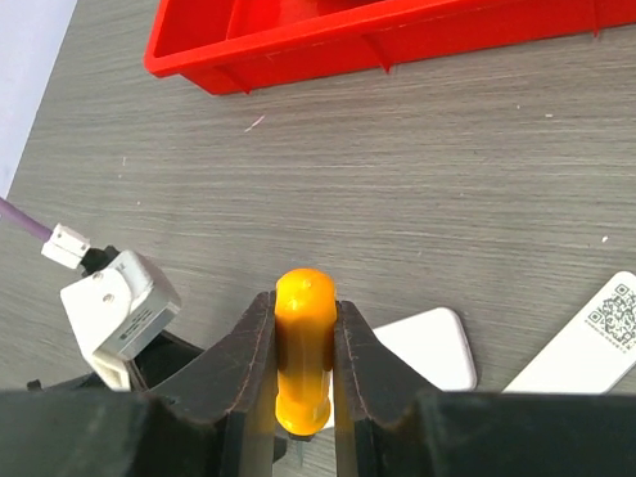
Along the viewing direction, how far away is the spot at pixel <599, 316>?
0.263 metres
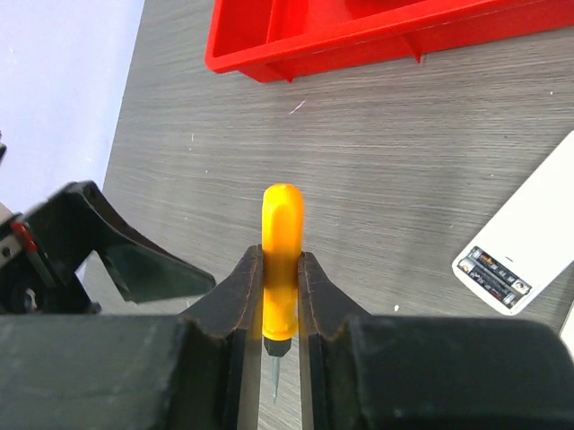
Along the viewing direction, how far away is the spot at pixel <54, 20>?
0.596 metres
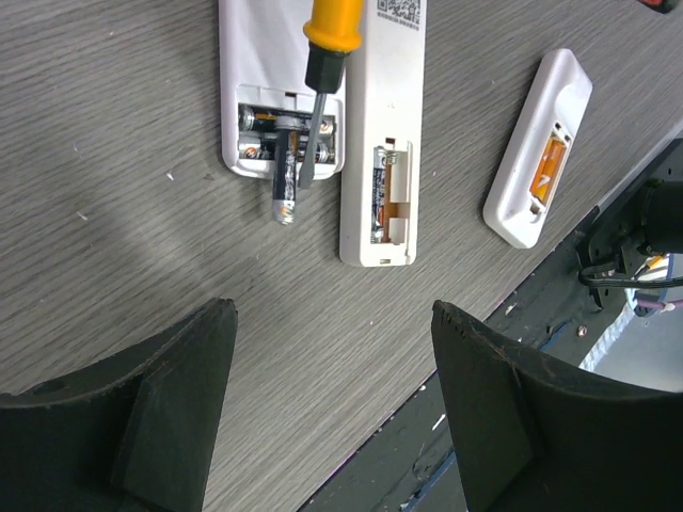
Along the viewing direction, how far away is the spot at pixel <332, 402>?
0.219 metres
